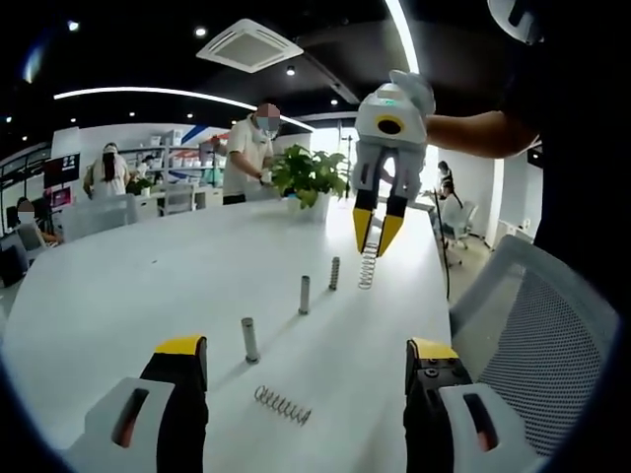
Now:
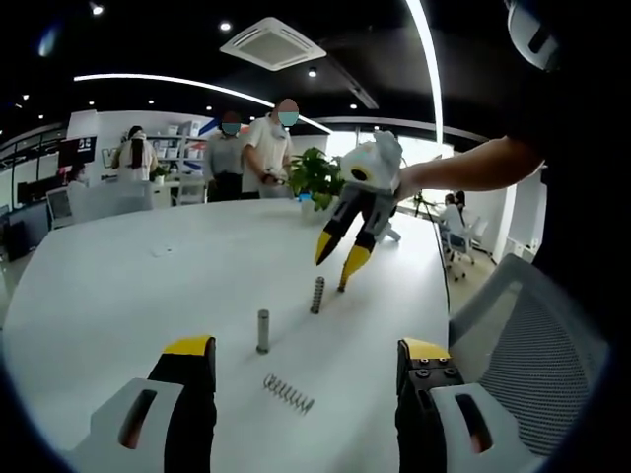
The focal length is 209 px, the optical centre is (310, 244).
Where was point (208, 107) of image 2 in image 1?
[189, 115]
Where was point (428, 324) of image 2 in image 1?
[427, 316]
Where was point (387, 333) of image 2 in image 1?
[385, 330]
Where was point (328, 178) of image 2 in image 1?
[312, 175]
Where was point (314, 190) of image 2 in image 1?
[298, 188]
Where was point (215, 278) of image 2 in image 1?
[201, 286]
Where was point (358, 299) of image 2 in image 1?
[352, 295]
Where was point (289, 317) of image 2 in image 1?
[278, 322]
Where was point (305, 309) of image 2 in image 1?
[294, 311]
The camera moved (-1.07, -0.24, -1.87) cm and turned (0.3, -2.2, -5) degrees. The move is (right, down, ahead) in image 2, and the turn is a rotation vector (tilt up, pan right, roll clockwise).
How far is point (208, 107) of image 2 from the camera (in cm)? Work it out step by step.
Same point in image 1: (189, 115)
Lens distortion: too large to triangulate
Estimated depth ≈ 378.3 cm
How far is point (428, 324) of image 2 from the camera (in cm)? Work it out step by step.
Same point in image 1: (427, 316)
Lens distortion: too large to triangulate
Estimated depth ≈ 29.1 cm
